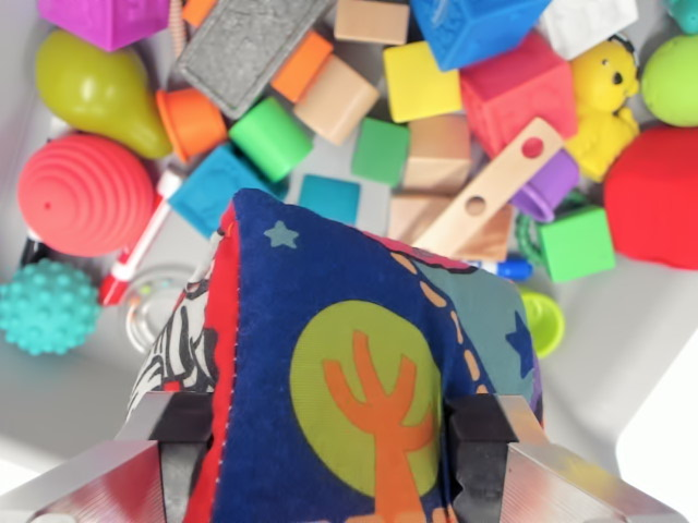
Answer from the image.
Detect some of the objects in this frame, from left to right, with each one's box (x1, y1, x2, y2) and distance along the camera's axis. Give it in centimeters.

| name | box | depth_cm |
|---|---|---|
| teal spiky ball | [0, 259, 100, 355] | 38.3 |
| red ribbed ball | [17, 134, 154, 256] | 33.7 |
| yellow-green pear toy | [36, 31, 171, 159] | 34.3 |
| red and white marker | [99, 167, 183, 306] | 41.7 |
| orange toy cup | [156, 88, 227, 162] | 36.0 |
| blue block | [169, 145, 276, 236] | 36.3 |
| green block | [229, 97, 313, 183] | 36.6 |
| blue block | [299, 174, 361, 226] | 40.6 |
| green block | [352, 118, 409, 187] | 38.0 |
| blue block | [410, 0, 551, 71] | 31.4 |
| wooden plank with holes | [413, 118, 564, 256] | 36.0 |
| pink block | [460, 32, 577, 157] | 33.6 |
| purple toy cup | [510, 149, 580, 222] | 36.7 |
| green block | [538, 206, 615, 282] | 39.2 |
| yellow bear figurine | [566, 37, 639, 182] | 35.5 |

